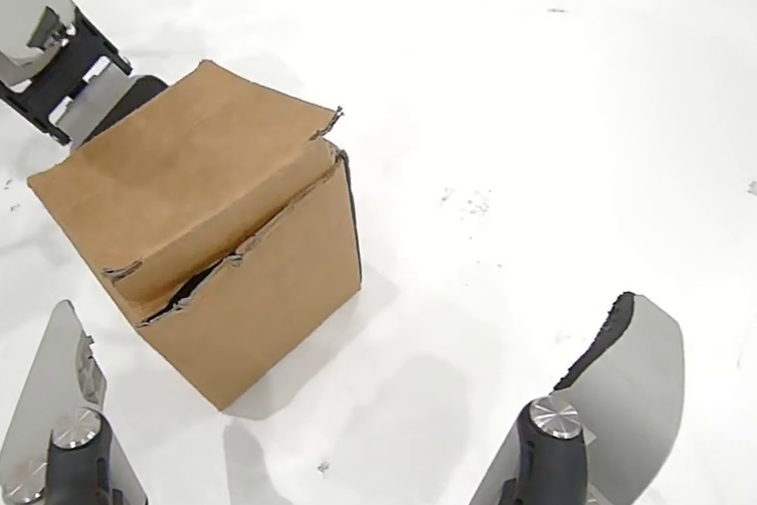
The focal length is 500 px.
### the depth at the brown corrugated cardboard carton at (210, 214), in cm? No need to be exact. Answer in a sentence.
The distance from the camera to the brown corrugated cardboard carton at (210, 214) is 13 cm.

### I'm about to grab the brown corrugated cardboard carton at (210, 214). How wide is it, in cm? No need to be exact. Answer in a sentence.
A gripper closing on the brown corrugated cardboard carton at (210, 214) needs an opening of about 8 cm.

